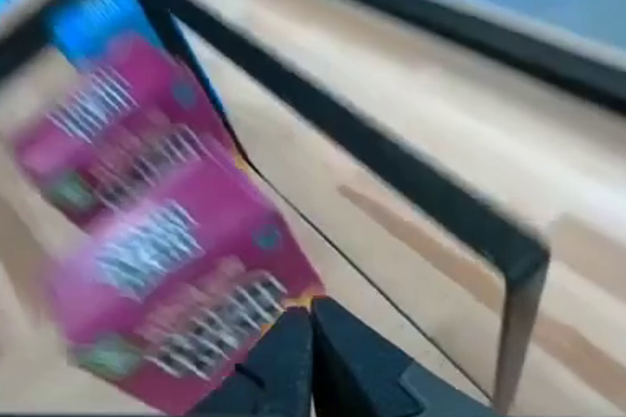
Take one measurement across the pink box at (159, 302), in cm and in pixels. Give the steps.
True size ≈ 7.1 cm
Edges: (86, 368), (270, 204)
Size in the image = √((270 - 86)² + (368 - 204)²) = 246 px
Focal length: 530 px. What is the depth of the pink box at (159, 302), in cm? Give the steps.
Distance from the camera = focal length · true size / size in the image = 530 · 7.1 / 246 = 15.3 cm
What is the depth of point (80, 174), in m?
0.197
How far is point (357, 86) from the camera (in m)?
0.396
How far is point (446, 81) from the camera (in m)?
0.368
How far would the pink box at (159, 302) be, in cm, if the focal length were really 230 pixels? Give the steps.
Distance from the camera = focal length · true size / size in the image = 230 · 7.1 / 246 = 6.6 cm
